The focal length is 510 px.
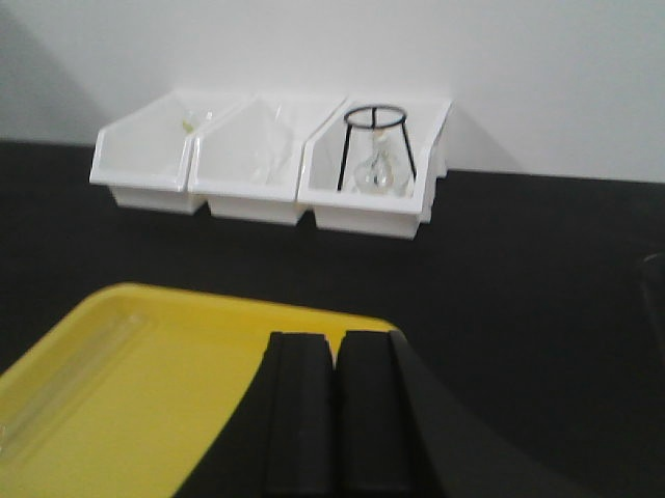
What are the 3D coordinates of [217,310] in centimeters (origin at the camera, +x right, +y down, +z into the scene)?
(-11.2, 7.5, 50.5)

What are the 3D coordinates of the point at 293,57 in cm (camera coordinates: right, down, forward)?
(-5.8, -27.1, 78.6)

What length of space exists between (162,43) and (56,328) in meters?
0.530

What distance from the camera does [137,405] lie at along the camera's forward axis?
45.0 cm

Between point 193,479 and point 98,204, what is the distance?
2.604 feet

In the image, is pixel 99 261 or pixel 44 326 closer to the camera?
pixel 44 326

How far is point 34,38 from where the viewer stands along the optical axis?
916 millimetres

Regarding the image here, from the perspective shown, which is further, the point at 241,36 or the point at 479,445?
the point at 241,36

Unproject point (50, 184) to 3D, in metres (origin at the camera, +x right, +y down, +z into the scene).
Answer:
(-0.472, -0.085, 0.868)

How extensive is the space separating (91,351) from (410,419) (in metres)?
0.499

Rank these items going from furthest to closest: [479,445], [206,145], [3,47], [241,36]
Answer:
1. [3,47]
2. [241,36]
3. [206,145]
4. [479,445]

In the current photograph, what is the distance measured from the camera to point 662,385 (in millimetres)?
428

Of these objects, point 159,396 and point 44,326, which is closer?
point 159,396

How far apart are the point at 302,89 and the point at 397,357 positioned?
75.5 cm

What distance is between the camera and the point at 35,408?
1.479ft

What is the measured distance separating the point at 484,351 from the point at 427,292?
97mm

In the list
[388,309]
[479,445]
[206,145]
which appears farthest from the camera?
[206,145]

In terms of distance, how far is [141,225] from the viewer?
721mm

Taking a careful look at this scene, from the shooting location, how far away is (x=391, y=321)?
51.6 cm

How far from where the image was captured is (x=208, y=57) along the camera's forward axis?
831mm

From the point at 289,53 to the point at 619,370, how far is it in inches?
23.87

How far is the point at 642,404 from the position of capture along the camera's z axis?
0.415 metres

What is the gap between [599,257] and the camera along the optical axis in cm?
58.1
